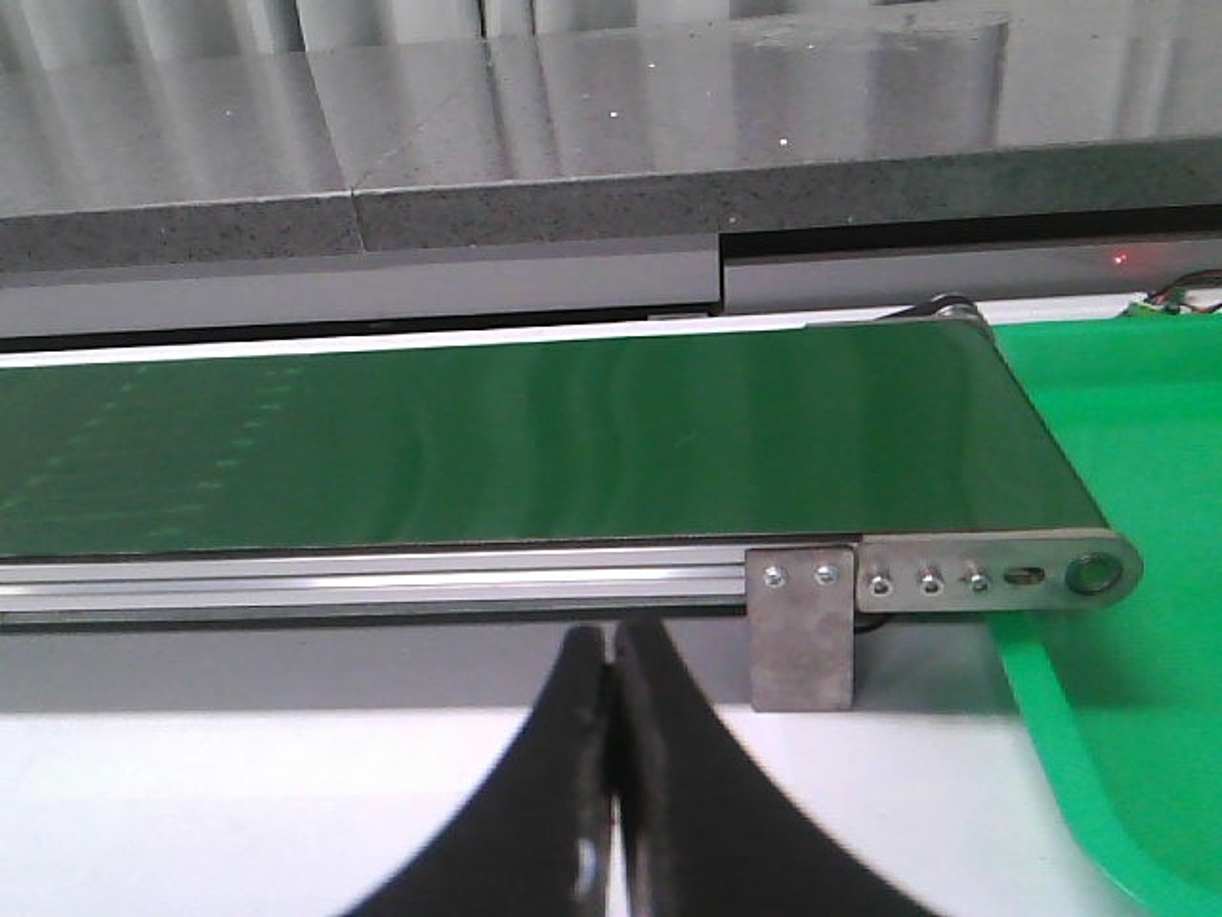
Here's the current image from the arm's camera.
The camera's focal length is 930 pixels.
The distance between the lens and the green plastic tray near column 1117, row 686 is 305 millimeters.
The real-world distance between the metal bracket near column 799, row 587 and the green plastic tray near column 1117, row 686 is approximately 112 millimeters.
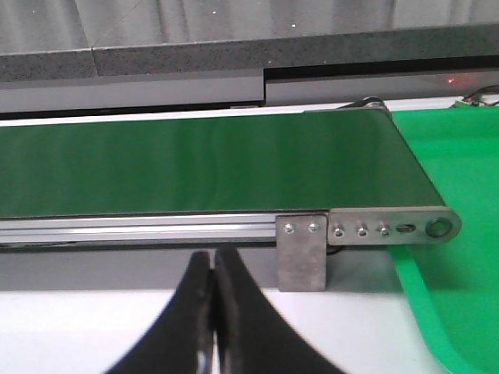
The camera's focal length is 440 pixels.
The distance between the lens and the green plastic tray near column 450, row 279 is 305 millimeters.
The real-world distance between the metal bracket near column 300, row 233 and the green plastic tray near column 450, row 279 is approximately 112 millimeters.
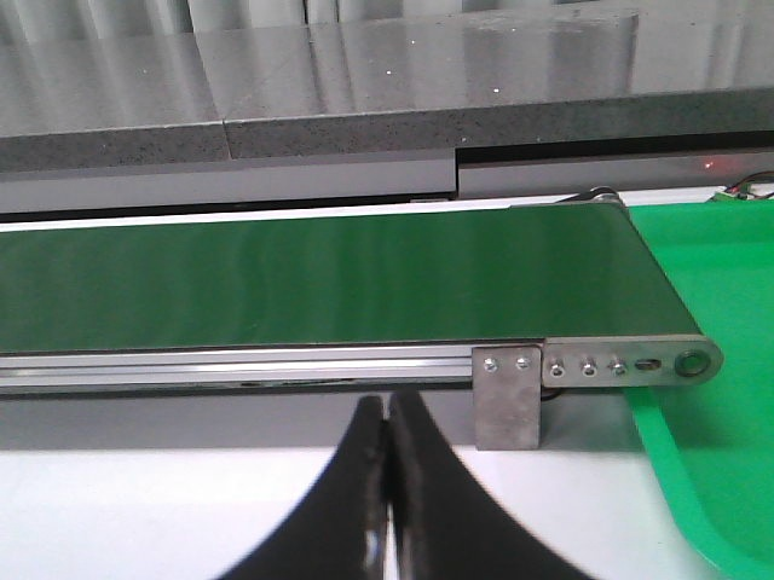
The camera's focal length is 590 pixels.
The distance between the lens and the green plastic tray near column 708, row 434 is 305 millimeters.
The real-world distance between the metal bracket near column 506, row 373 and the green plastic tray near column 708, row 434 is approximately 112 millimeters.
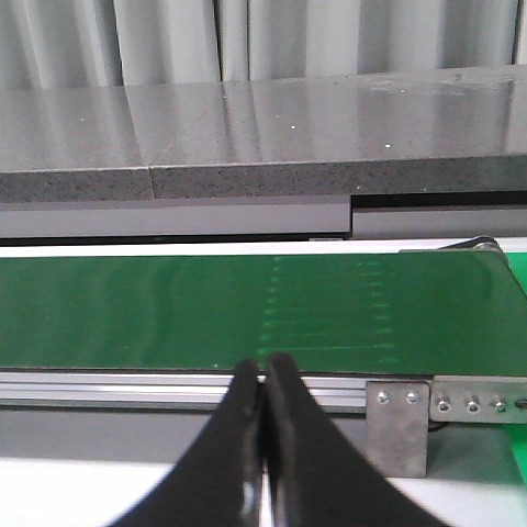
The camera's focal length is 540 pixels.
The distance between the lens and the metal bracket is 292 millimeters.
